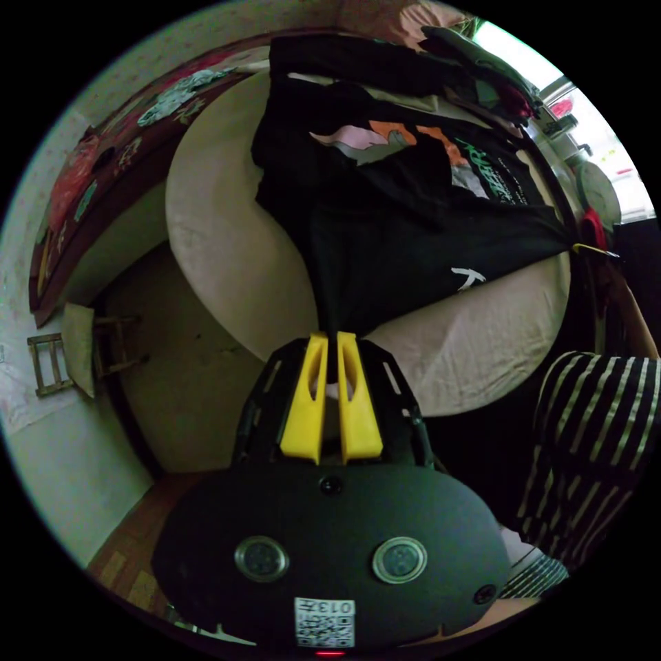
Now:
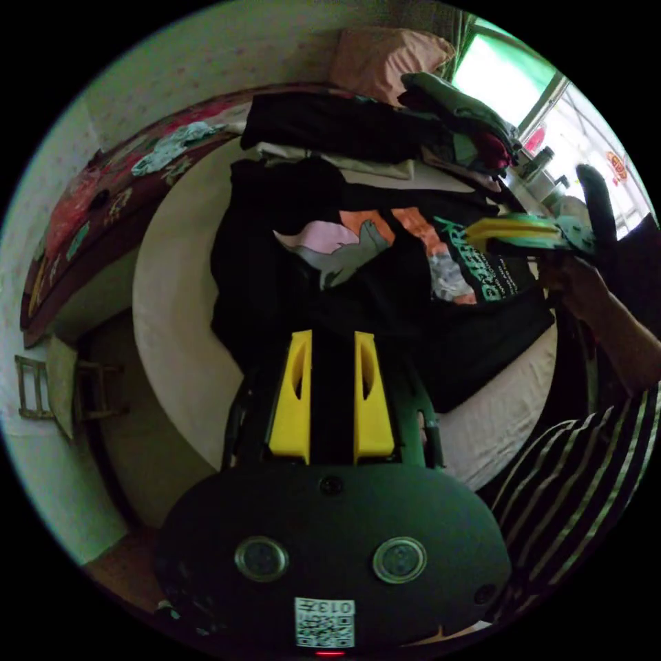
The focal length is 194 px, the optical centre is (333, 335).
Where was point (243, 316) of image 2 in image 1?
[287, 192]
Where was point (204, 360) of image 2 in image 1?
[247, 233]
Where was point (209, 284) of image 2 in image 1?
[250, 173]
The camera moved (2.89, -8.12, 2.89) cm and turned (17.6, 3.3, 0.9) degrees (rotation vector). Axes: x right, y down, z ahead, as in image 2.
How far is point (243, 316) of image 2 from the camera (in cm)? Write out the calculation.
In image 1: (287, 192)
Lens distortion: too large to triangulate
Depth ~ 19.4 cm
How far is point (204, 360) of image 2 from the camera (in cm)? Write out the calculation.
In image 1: (247, 233)
Lens distortion: too large to triangulate
Depth ~ 18.8 cm
